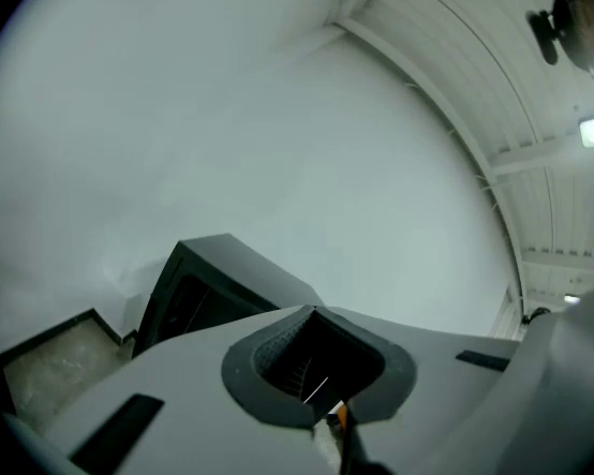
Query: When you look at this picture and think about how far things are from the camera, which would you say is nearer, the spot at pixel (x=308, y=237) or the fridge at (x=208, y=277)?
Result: the fridge at (x=208, y=277)
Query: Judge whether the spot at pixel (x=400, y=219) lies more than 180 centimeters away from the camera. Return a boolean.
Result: false
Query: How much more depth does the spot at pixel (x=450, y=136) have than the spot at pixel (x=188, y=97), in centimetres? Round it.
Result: 42 centimeters
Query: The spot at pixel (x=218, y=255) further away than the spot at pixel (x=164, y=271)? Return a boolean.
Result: true
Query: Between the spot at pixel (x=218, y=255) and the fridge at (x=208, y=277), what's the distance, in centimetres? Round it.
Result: 7 centimeters
